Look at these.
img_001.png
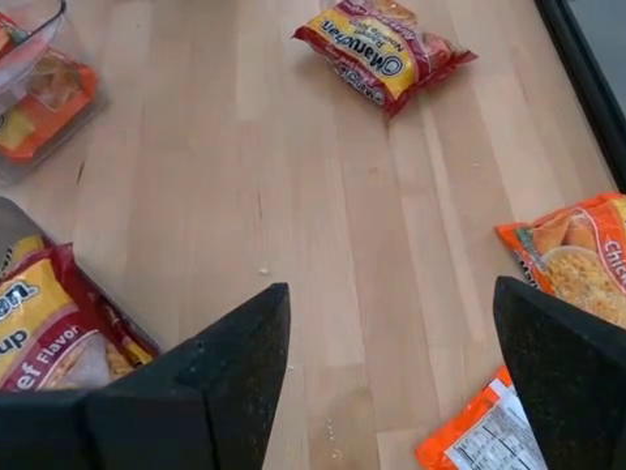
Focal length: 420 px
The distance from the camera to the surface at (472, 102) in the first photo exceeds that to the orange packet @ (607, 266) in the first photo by 12 centimetres.
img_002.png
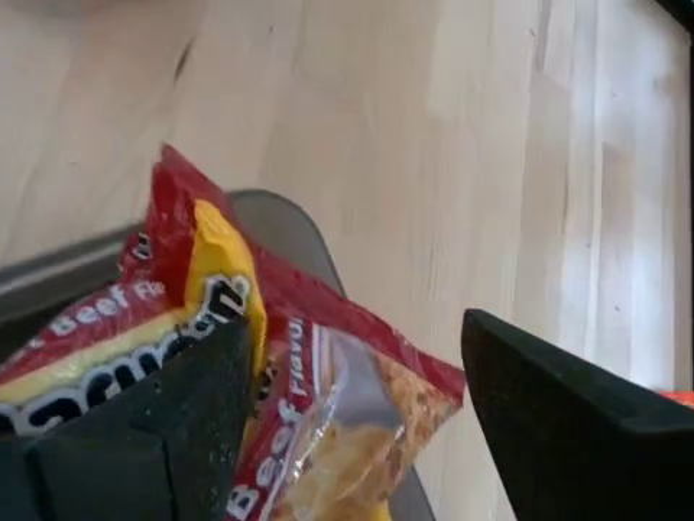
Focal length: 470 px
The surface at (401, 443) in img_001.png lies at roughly 28 centimetres from the camera.
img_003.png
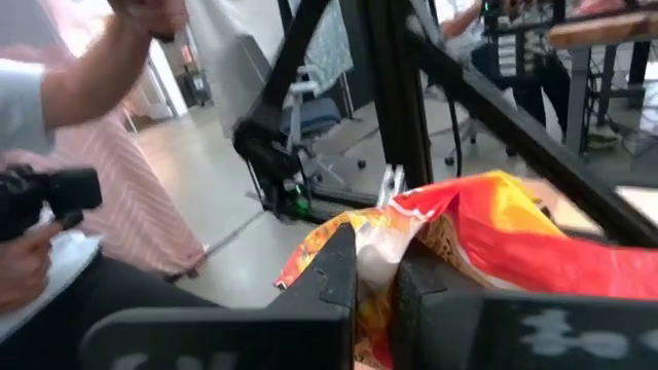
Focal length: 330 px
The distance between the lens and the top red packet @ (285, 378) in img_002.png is 11 centimetres.
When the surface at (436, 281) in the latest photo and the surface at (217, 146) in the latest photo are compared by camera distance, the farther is the surface at (217, 146) in the latest photo.
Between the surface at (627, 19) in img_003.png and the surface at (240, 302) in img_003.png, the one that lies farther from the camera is the surface at (240, 302) in img_003.png.
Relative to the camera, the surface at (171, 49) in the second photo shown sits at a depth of 21 centimetres.
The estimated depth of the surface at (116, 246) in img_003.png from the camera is 168 centimetres.
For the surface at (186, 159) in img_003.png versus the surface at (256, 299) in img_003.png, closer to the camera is the surface at (256, 299) in img_003.png.
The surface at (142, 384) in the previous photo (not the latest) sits 7 centimetres from the camera.
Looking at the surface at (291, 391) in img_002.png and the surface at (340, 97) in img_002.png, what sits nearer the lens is the surface at (291, 391) in img_002.png.
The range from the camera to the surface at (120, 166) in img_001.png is 40 centimetres.
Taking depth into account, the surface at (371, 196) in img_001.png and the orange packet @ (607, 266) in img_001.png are 19 centimetres apart.
